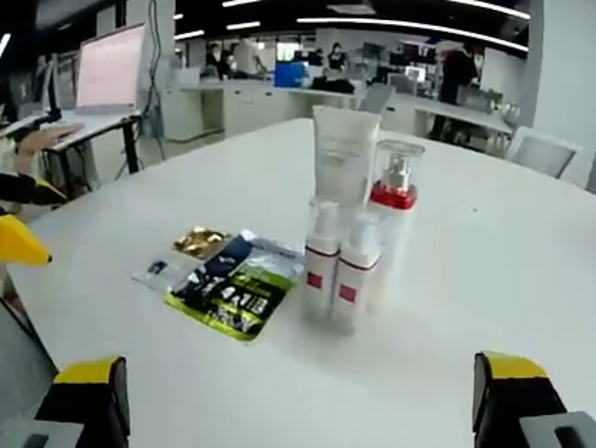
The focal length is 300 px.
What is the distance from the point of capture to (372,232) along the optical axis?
223 millimetres

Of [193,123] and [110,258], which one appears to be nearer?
[110,258]

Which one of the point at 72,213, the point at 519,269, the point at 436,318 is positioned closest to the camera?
the point at 436,318

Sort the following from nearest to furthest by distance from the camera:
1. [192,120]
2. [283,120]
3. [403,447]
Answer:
[403,447], [283,120], [192,120]

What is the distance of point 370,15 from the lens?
453.9cm

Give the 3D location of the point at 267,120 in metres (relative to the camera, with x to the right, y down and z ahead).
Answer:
(-0.290, -0.994, 2.802)

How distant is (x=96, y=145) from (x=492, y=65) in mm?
5427

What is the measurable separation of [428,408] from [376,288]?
125mm

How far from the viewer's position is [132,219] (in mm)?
453

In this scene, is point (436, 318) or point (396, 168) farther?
point (436, 318)

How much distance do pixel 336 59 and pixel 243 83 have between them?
284.5 cm

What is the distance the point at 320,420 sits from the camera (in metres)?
0.19

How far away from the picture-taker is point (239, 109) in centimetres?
292.1

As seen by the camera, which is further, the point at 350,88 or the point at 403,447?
the point at 350,88

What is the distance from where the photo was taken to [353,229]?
0.744 ft

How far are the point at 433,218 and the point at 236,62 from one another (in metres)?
4.89

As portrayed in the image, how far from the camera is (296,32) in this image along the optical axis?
502.0 centimetres

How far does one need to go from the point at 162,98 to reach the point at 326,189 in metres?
3.92

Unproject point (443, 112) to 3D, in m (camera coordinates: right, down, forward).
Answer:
(1.210, -0.930, 2.191)

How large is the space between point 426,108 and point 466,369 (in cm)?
250.9

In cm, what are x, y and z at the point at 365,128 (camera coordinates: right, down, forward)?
(5.7, -8.2, 24.6)

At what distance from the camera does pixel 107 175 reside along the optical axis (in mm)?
1908

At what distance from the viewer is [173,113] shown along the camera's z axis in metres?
3.44
